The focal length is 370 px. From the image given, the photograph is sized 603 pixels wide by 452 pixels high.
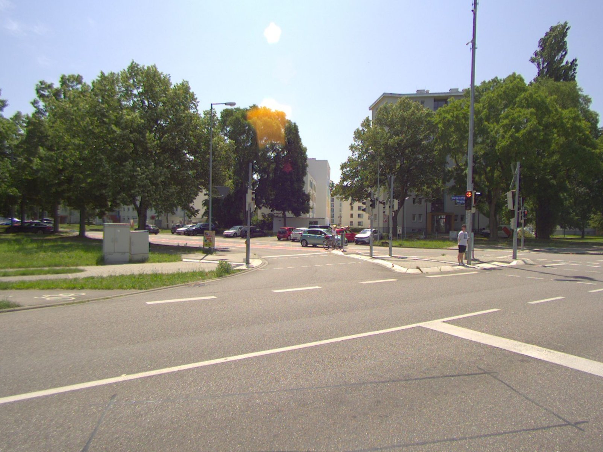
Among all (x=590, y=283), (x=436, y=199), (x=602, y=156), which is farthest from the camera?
(x=436, y=199)

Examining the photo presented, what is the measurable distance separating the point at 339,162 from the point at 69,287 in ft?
151

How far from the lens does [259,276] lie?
11373 millimetres

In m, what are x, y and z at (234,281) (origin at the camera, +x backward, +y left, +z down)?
(-10.18, 1.85, 1.47)

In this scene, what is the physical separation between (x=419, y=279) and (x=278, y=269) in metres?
4.80

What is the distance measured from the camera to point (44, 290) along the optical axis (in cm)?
824

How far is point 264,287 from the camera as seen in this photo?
9.03m

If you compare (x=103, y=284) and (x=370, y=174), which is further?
(x=370, y=174)

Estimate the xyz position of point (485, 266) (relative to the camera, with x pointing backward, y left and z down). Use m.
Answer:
(-14.78, -7.19, 1.54)

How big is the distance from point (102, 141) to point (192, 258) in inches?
469

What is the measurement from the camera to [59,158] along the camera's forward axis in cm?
2230

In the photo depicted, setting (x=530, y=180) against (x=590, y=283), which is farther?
(x=530, y=180)

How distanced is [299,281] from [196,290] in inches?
113

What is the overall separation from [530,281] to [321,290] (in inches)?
247

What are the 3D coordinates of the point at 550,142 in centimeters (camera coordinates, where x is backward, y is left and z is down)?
(-4104, -2677, -866)

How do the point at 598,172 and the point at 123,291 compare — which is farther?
the point at 598,172

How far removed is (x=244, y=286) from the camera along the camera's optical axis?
9375 mm

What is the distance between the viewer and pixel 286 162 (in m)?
63.3

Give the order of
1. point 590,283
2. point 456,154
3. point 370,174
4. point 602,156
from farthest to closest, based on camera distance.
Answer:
point 456,154 → point 370,174 → point 602,156 → point 590,283

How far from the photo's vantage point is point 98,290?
8516 mm

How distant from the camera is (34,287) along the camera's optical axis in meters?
8.64

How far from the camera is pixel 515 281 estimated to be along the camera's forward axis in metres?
10.7

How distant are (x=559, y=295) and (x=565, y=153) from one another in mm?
34310
